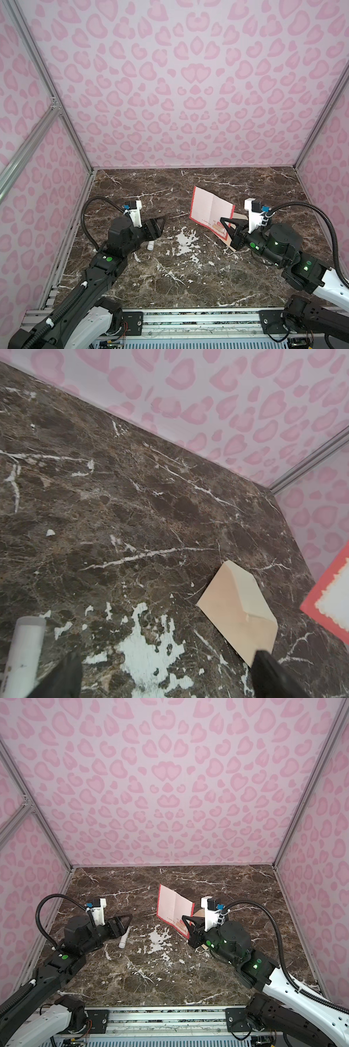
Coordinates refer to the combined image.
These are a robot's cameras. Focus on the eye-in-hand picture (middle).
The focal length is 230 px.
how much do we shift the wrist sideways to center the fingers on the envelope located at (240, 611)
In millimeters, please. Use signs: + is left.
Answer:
-134
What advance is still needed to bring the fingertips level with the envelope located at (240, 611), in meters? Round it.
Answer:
0.24
